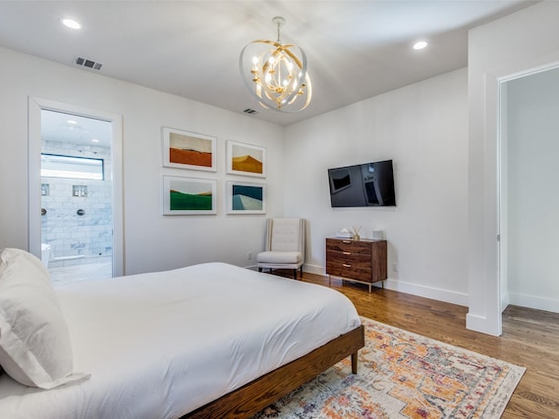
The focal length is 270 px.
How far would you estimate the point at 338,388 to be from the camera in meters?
1.77

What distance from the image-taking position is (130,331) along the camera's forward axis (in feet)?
4.44

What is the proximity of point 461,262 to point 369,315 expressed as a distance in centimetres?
133

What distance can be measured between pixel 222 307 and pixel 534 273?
3.59m

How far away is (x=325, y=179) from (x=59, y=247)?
6.15 m

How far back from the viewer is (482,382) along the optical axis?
177 centimetres

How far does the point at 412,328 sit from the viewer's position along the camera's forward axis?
262cm

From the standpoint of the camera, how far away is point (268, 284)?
7.09ft

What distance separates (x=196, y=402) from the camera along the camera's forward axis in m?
1.17

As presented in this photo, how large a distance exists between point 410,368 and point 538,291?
2.31m

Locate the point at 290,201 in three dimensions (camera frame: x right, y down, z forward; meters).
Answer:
(0.23, -0.16, 5.44)

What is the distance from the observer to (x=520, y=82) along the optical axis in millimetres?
3159

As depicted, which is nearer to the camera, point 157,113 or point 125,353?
point 125,353

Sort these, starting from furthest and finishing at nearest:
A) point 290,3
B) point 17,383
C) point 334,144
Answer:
point 334,144, point 290,3, point 17,383

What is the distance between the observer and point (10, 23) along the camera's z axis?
257cm

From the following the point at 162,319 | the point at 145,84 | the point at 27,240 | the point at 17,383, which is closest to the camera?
the point at 17,383

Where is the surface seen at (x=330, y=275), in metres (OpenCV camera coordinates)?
(0.80, 1.02, 4.23)

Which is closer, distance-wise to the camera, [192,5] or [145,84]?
[192,5]

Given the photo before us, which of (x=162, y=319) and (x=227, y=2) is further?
(x=227, y=2)

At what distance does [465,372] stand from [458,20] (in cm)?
290

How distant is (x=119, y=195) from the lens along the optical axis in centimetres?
360

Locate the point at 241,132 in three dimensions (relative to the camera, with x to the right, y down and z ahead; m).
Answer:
(-0.67, -1.35, 4.88)

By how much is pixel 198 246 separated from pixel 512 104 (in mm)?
4637
